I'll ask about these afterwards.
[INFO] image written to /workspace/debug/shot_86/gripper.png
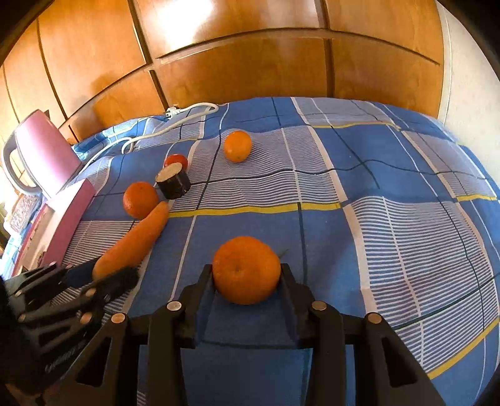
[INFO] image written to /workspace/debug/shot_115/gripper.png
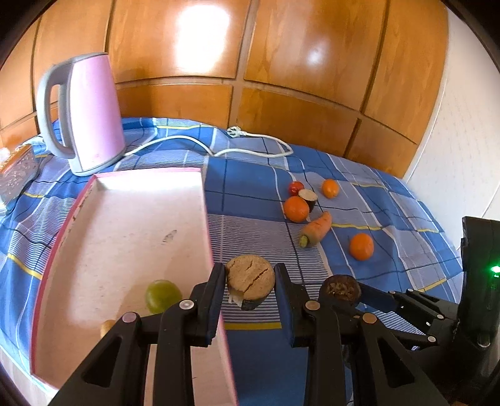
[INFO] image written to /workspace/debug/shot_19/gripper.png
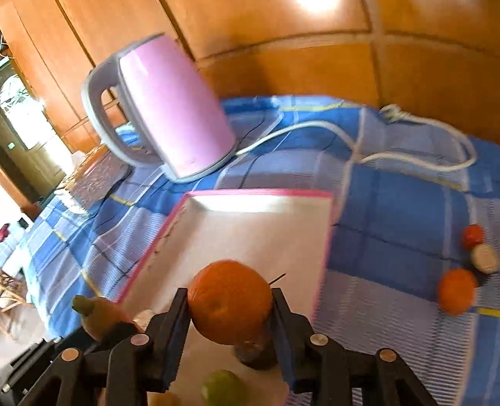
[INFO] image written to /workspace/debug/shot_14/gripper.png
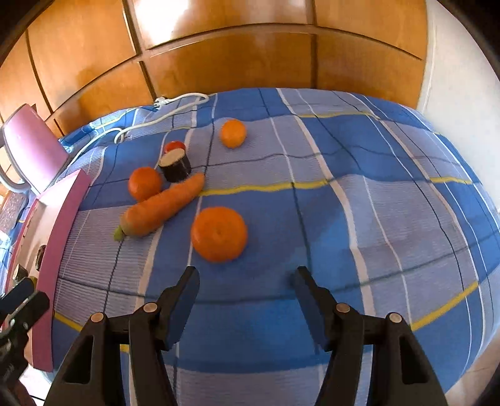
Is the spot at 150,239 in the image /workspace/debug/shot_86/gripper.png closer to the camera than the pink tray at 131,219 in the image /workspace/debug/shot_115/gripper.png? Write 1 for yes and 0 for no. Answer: 1
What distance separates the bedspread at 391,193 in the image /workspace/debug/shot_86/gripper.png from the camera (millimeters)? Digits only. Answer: 135
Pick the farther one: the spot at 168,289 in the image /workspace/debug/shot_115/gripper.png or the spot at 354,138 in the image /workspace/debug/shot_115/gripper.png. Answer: spot at 354,138 in the image /workspace/debug/shot_115/gripper.png
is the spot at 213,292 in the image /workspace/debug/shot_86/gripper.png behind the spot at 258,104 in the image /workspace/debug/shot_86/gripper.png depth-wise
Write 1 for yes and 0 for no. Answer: 0
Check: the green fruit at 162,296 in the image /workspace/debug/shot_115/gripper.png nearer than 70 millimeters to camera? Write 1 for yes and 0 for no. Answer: 0
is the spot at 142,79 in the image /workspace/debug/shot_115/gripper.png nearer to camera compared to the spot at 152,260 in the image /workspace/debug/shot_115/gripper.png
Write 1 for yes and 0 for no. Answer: 0
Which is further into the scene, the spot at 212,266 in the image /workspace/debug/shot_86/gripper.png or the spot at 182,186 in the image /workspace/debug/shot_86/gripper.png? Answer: spot at 182,186 in the image /workspace/debug/shot_86/gripper.png
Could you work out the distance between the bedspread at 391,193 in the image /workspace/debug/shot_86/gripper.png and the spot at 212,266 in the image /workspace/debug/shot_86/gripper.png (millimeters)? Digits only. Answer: 160
